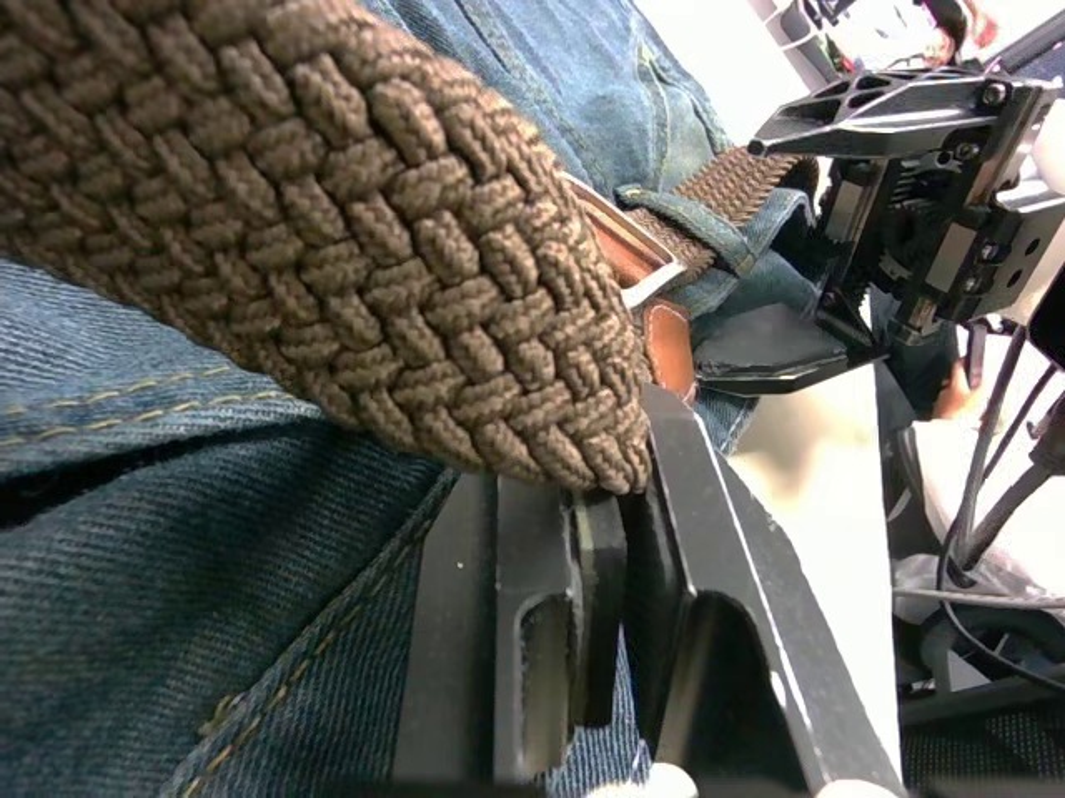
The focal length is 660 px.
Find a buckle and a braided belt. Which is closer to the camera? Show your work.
Buckle: pixel (644, 265), depth ≈ 17.2 cm
Braided belt: pixel (275, 175), depth ≈ 5.2 cm
Comparison: 5.2 < 17.2
Closer to the camera: braided belt
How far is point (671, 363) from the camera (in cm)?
16.3
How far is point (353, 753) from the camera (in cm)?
8.7
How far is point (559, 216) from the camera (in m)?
0.06
